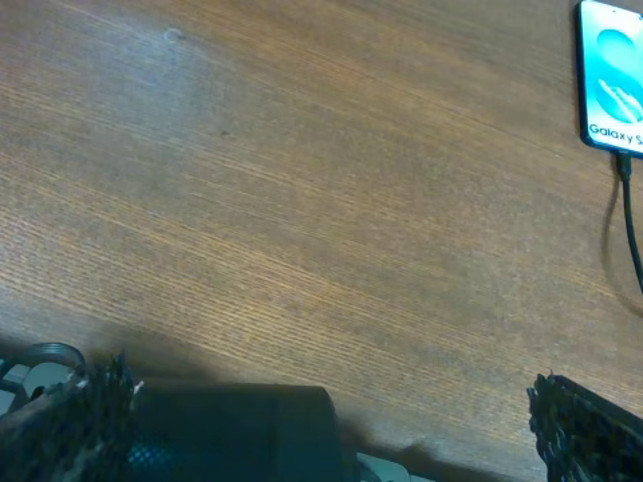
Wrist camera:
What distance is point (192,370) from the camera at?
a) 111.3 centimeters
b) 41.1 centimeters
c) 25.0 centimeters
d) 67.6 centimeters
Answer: c) 25.0 centimeters
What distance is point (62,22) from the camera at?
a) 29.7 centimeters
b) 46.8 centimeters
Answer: a) 29.7 centimeters
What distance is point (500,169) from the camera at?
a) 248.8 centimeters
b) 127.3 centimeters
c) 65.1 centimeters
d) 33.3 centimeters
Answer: d) 33.3 centimeters
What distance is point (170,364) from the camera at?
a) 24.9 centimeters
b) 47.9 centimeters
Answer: a) 24.9 centimeters
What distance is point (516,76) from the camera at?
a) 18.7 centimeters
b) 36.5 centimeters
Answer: b) 36.5 centimeters
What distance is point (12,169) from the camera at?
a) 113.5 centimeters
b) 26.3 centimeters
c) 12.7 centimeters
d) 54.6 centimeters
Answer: b) 26.3 centimeters
